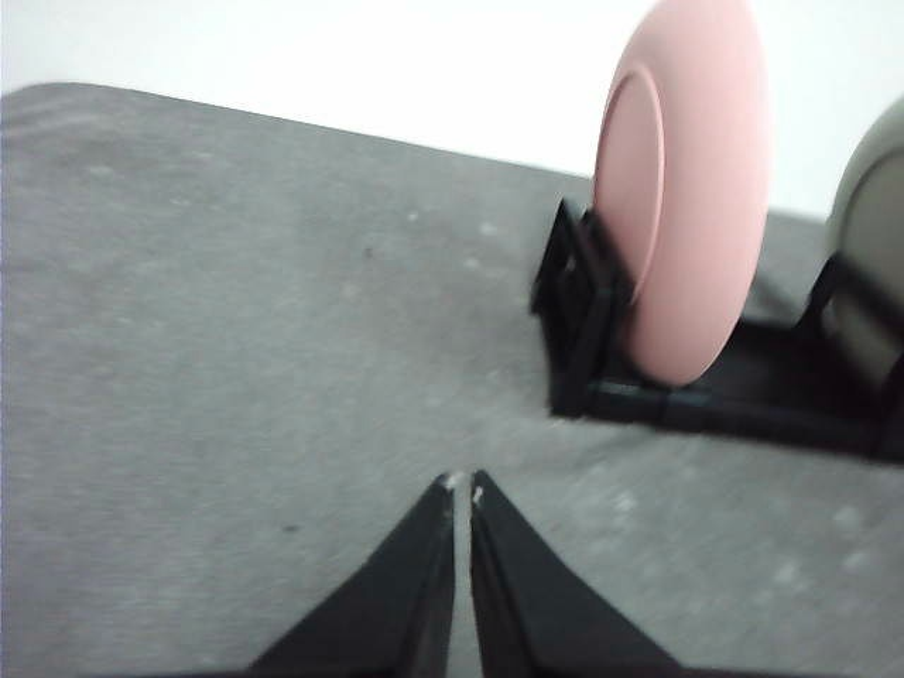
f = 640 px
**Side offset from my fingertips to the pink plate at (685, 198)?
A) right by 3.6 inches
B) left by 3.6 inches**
A) right by 3.6 inches

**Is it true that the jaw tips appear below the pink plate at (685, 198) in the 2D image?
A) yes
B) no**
A) yes

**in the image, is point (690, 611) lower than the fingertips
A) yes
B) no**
A) yes

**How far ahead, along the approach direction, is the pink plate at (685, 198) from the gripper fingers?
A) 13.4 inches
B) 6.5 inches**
B) 6.5 inches

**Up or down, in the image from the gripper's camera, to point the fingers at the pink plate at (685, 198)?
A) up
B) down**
A) up

